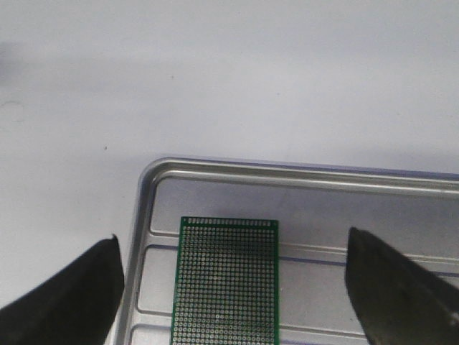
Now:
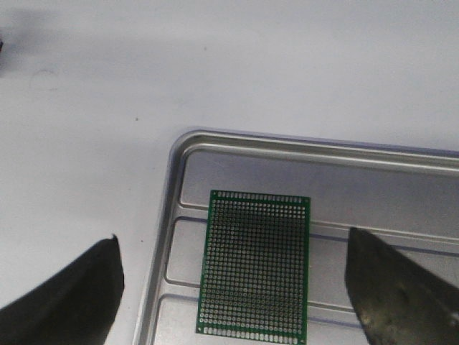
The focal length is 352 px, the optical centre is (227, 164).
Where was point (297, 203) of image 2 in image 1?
[266, 227]
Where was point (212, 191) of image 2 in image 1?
[182, 218]
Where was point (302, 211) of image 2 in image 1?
[271, 234]
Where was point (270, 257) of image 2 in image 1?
[241, 282]
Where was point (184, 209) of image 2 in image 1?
[155, 237]
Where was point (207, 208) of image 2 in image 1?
[178, 235]
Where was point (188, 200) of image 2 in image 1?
[158, 227]
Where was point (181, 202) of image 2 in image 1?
[152, 230]
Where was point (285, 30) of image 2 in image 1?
[250, 59]
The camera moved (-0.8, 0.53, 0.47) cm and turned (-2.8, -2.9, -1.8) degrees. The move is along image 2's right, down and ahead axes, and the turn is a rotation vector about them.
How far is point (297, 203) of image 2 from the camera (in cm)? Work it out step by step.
Match in image 1: (266, 227)
Lens distortion: small
Corrected for the turn = (266, 227) rotated by (2.8, 2.9, 1.8) degrees = (282, 211)
Disparity in x = 282 - 297 = -15 px
Pixels from centre = 282 - 227 = 55 px
Depth = (focal length * move right - pixels from centre * move ahead) / disparity = (352 * (-0.8) - 55 * 0.47) / (-15) = (-281.6 - 25.85) / (-15) = -307.45 / (-15) = 20.5 cm
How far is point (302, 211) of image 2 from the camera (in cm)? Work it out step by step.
Match in image 1: (271, 234)
Lens distortion: small
Corrected for the turn = (271, 234) rotated by (2.8, 2.9, 1.8) degrees = (287, 218)
Disparity in x = 287 - 302 = -15 px
Pixels from centre = 287 - 227 = 60 px
Depth = (focal length * move right - pixels from centre * move ahead) / disparity = (352 * (-0.8) - 60 * 0.47) / (-15) = (-281.6 - 28.2) / (-15) = -309.8 / (-15) = 20.7 cm
